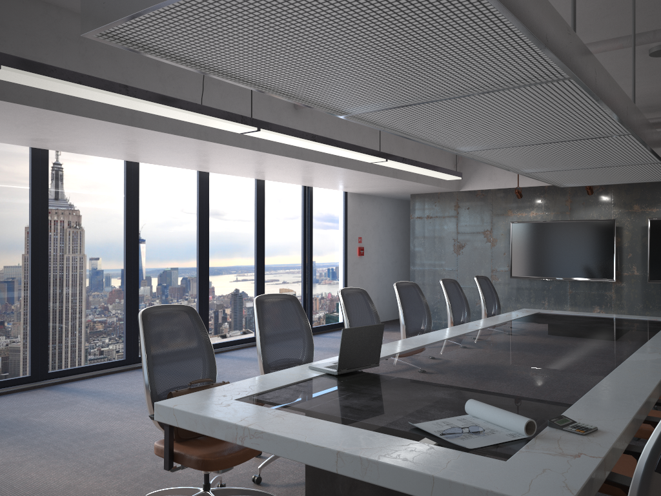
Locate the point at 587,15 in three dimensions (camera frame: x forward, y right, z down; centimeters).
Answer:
(455, 204, -184)

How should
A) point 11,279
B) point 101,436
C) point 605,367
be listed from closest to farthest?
1. point 605,367
2. point 101,436
3. point 11,279

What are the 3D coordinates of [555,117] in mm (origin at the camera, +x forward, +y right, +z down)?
(3552, 1396, -811)

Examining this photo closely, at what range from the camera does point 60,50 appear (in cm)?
440

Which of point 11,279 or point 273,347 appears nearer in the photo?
point 273,347

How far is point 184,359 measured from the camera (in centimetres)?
326

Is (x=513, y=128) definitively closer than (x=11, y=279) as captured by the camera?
Yes

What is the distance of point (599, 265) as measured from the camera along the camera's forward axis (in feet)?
28.9

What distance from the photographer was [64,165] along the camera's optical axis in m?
6.45

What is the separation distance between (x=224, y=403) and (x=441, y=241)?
27.1 feet

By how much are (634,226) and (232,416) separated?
797 cm

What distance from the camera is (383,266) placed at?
11772mm

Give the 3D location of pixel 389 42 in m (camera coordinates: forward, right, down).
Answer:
(2.27, 0.23, -0.82)

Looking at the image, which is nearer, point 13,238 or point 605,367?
point 605,367

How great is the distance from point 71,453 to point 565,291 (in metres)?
7.65

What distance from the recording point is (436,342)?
4577 millimetres

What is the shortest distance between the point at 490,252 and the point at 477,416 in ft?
25.6

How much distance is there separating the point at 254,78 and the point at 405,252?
9.99 meters

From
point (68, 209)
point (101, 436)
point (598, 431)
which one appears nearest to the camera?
point (598, 431)

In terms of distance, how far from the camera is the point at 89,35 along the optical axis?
2.14m

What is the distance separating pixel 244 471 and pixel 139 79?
3.34 meters

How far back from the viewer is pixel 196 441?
10.1 feet

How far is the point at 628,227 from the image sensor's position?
28.5ft
